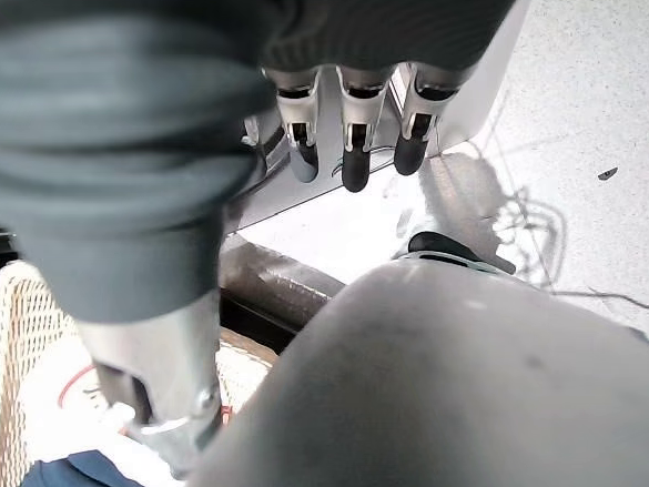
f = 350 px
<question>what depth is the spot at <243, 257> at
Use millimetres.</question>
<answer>Close to 770 mm.</answer>
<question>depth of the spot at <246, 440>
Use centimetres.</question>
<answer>Depth: 11.3 cm.</answer>
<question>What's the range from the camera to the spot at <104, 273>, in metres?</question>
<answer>Somewhere near 0.063 m.</answer>
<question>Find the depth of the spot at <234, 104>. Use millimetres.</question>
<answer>Approximately 58 mm.</answer>
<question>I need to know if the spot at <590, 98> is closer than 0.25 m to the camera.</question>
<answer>No.</answer>
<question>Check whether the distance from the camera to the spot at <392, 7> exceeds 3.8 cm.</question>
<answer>Yes.</answer>
